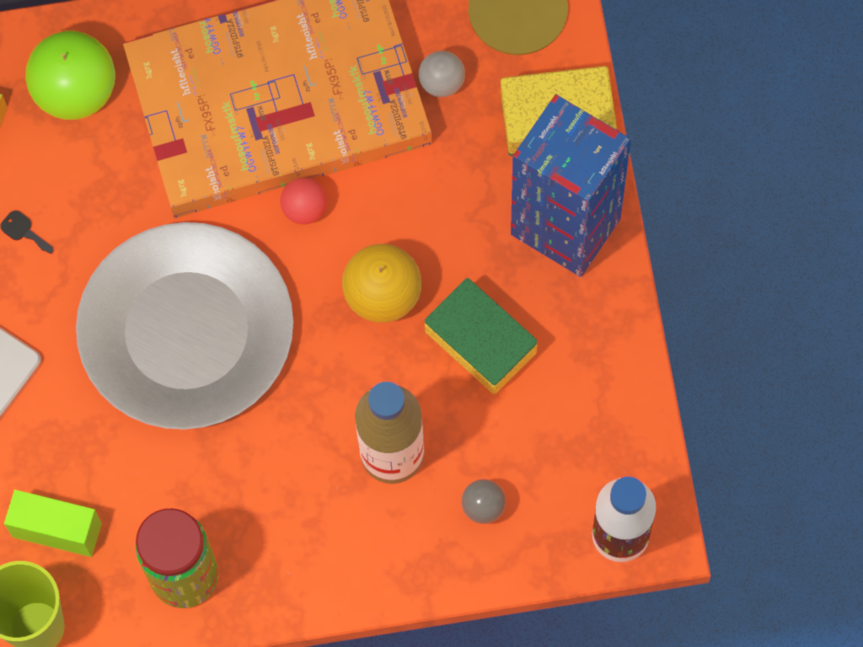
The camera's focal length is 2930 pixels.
### In the real world, how long is the sponge at 480,335?
0.09 metres

### To pick up the ball at 483,501, how wide is it across?
0.04 metres

### If I'm looking through this camera, how far away is the jar?
2.46 metres

### Can you estimate how wide the plate actually is?
0.19 metres

### 0.1 metres wide hole, the sponge at 480,335 pass or not
Answer yes or no.
yes

### Work out how far the ball at 483,501 is from the camera's viewpoint.
2.56 metres

